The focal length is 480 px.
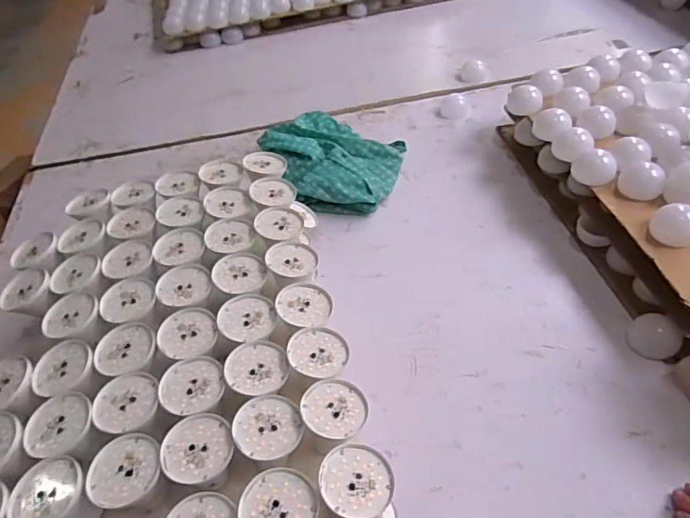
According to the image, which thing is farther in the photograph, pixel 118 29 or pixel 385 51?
pixel 118 29

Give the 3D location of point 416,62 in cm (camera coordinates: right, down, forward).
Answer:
(19.5, -53.6, 132.3)

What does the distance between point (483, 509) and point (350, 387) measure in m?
0.229

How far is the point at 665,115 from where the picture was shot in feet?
2.660

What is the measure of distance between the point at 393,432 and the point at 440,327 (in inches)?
7.24

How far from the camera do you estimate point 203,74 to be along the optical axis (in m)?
1.329

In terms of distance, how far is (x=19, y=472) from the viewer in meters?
0.442

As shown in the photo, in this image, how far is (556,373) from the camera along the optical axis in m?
0.651

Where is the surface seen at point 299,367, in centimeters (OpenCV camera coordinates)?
(-4.7, 11.2, 48.6)

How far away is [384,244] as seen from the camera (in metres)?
0.837

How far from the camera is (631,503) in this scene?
53.0 centimetres

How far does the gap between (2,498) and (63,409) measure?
0.289 feet

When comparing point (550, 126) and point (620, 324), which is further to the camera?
point (550, 126)

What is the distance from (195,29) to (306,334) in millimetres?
1230

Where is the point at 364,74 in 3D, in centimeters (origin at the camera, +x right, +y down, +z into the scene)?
(5.2, -50.3, 132.1)

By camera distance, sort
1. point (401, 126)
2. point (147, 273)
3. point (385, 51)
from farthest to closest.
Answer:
point (385, 51), point (401, 126), point (147, 273)

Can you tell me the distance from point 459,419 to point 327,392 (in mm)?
238

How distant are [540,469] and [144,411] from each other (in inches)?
17.99

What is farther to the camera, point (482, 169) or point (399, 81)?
point (399, 81)

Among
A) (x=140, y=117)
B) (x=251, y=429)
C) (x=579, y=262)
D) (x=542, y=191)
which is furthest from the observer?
(x=140, y=117)

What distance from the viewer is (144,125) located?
3.856 feet

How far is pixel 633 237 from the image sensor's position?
0.680 m

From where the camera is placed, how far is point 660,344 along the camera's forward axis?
2.150ft
